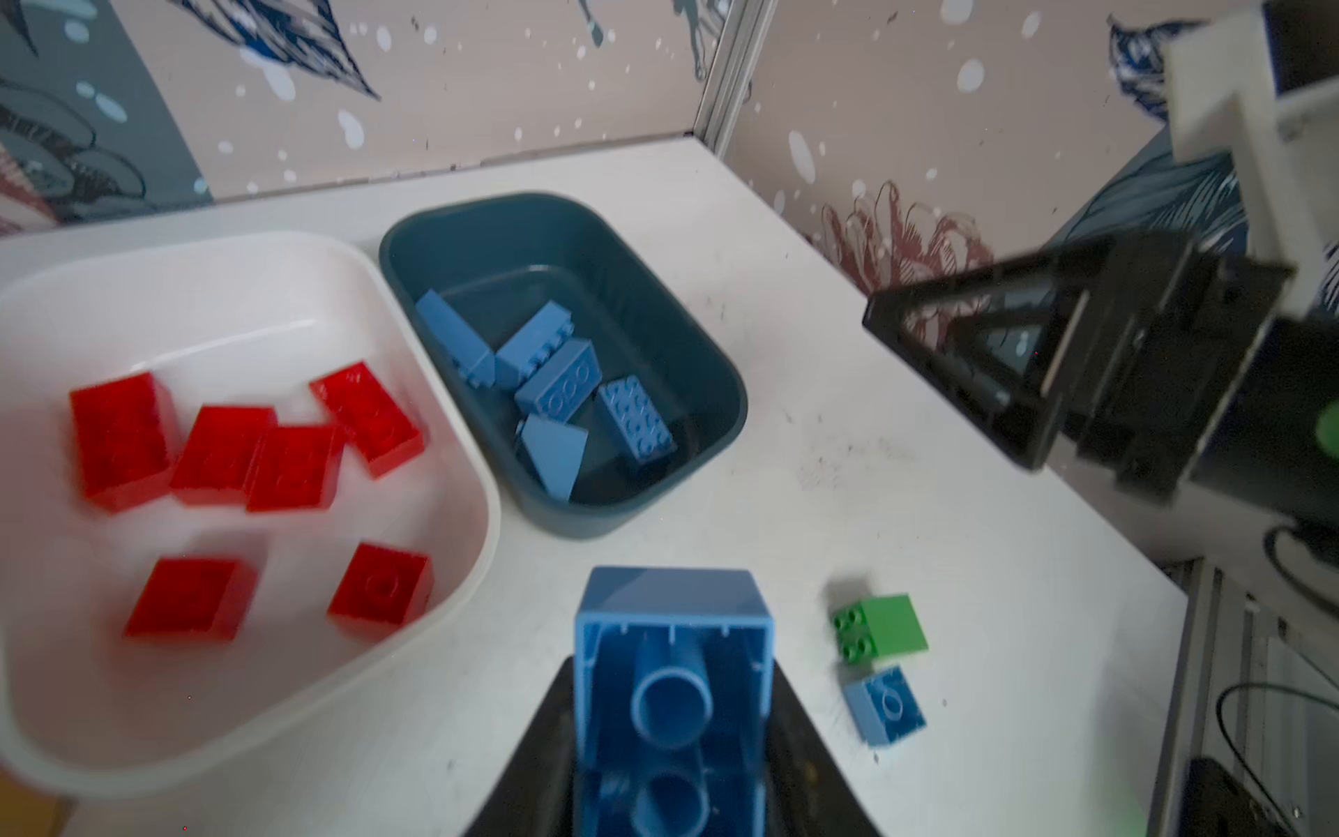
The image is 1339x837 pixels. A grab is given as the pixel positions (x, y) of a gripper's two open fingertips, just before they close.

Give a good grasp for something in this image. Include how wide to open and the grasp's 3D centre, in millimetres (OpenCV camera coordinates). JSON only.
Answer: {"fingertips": [[854, 590], [885, 684]], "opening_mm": 53, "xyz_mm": [132, 139, 307]}

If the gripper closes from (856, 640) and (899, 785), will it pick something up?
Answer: No

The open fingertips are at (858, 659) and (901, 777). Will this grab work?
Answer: No

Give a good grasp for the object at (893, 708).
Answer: [[831, 732], [916, 686]]

